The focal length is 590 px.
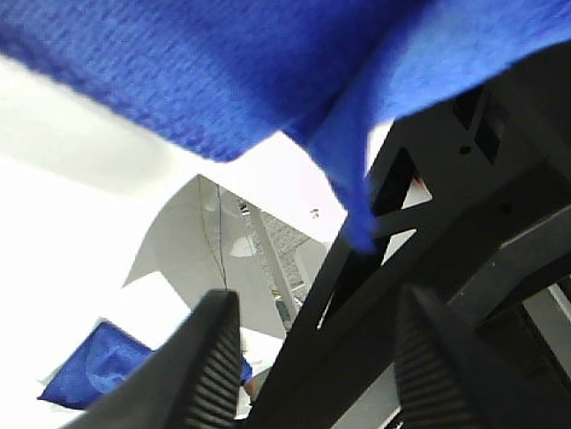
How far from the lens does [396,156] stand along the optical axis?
369mm

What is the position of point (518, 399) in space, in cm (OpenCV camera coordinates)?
(3.0, 2.4, 7.9)

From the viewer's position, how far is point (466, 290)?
30.1cm

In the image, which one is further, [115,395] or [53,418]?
[53,418]

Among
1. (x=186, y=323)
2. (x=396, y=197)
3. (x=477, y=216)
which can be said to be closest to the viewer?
(x=186, y=323)

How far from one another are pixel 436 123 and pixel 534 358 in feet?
0.484

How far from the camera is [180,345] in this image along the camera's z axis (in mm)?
95

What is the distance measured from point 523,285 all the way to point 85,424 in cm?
31.4

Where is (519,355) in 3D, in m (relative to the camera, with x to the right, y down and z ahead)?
(0.136, 0.082, 0.348)

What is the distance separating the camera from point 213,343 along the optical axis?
0.096 meters

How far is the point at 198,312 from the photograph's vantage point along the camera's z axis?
0.107 meters

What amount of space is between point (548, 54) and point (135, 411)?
12.14 inches

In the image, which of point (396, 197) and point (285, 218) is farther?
point (285, 218)

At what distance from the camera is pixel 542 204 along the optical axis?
28.7 cm

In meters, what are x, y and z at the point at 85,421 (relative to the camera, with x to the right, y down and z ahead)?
(-0.024, 0.025, 0.076)

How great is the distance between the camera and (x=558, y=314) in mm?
374

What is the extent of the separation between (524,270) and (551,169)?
69 mm

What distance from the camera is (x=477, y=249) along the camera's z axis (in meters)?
0.297

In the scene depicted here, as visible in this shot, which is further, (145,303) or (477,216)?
(145,303)

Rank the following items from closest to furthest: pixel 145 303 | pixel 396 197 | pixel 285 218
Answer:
pixel 396 197 < pixel 285 218 < pixel 145 303

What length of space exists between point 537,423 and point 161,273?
0.711 m

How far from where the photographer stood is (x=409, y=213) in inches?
13.06

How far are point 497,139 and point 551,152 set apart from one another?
0.046m
